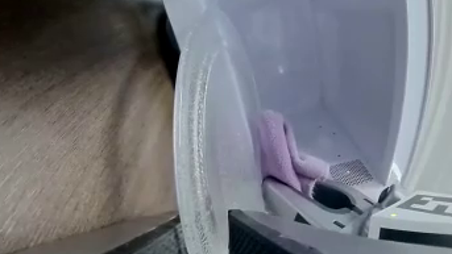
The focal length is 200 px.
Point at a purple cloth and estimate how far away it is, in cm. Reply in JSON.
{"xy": [297, 170], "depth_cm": 19.3}
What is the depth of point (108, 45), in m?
0.106
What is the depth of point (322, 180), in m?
0.191
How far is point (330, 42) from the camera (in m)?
0.332
